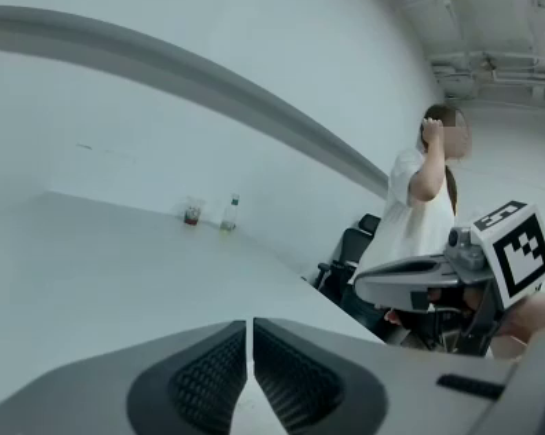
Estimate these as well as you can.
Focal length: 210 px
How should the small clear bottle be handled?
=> Grip it gently around its body and keep it upright so it doesn't tip or spill.
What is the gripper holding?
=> The gripper in the foreground isn't holding anything.
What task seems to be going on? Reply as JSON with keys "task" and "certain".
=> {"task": "using grippers to handle a cup and a bottle on a white table", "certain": false}
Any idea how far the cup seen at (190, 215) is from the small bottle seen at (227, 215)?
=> 17.3 cm
